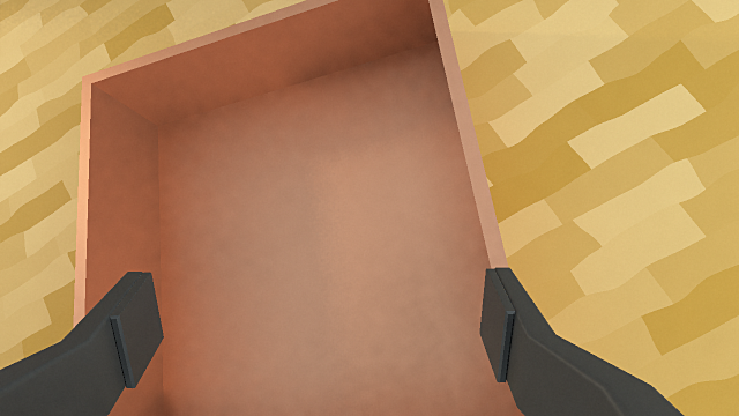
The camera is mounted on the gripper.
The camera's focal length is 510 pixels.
The range from the camera to the bin at (297, 216) is 0.287 metres.
The camera's distance to the point at (373, 316) comes out to 0.260 metres.
In the depth comparison of the point at (32, 119) and the point at (361, 250), the closer one is the point at (361, 250).
From the camera, the point at (38, 260) is more distant than the point at (88, 218) by 0.077 metres.
The vector from the bin at (297, 216) to the point at (32, 119) has a length of 0.231 metres.
